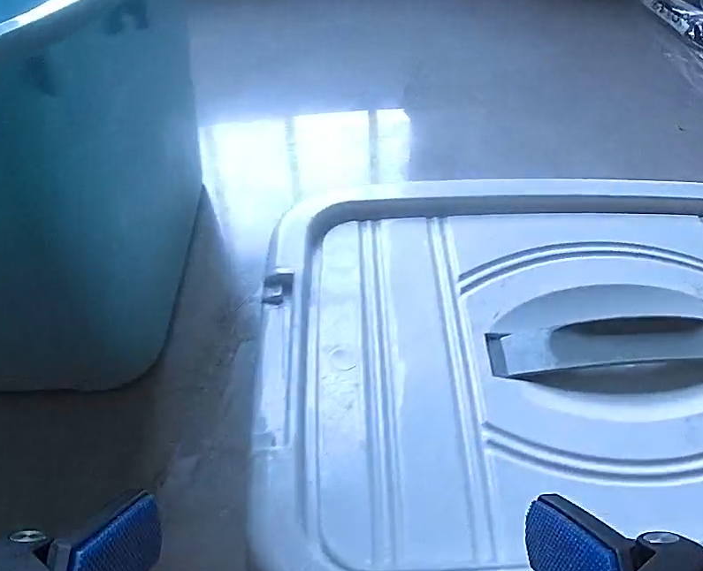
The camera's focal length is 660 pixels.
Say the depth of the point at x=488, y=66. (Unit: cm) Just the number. 49.8
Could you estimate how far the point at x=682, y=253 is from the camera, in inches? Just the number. 12.4
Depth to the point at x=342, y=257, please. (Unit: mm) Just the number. 319
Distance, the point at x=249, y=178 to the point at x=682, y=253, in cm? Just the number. 25.0
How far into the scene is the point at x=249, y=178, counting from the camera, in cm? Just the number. 39.4
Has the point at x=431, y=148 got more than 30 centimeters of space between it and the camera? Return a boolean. True
